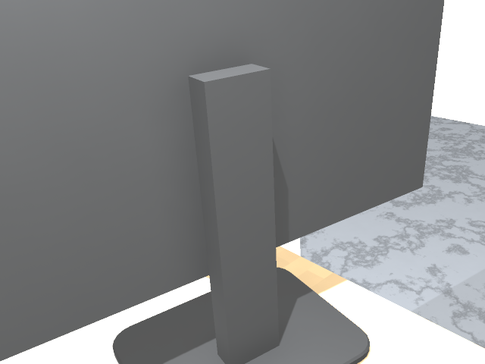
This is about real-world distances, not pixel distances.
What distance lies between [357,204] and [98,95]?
11.57 inches

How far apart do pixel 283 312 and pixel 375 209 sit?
2.03m

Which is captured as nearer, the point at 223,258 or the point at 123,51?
the point at 123,51

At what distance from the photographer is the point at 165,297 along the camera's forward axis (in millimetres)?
559

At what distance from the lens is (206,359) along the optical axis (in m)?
0.46

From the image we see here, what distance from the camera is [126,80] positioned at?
0.32 metres

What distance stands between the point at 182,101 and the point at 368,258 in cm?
184.5

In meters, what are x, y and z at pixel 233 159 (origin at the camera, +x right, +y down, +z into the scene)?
(-0.007, -0.017, 0.362)

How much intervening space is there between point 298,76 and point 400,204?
2218 mm

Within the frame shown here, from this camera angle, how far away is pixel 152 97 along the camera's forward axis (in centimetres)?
33.8

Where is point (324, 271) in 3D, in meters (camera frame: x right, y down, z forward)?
(0.101, 0.110, 0.588)

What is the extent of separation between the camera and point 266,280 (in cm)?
42.6

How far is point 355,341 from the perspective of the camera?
46.7 centimetres

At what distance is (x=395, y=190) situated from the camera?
1.729 ft

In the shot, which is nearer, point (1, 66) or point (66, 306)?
point (1, 66)

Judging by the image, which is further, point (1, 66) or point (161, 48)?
point (161, 48)

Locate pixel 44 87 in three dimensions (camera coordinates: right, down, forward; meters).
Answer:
(-0.123, -0.059, 0.298)

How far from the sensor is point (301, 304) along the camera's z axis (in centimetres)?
52.0

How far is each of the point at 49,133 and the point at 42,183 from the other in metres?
0.03

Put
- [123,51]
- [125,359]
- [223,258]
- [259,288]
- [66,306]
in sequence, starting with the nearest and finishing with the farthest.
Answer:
[123,51] → [66,306] → [223,258] → [259,288] → [125,359]

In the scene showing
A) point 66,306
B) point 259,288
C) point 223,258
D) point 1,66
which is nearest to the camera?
point 1,66

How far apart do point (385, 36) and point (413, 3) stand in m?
0.04

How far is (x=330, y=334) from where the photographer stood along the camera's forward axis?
1.567 ft
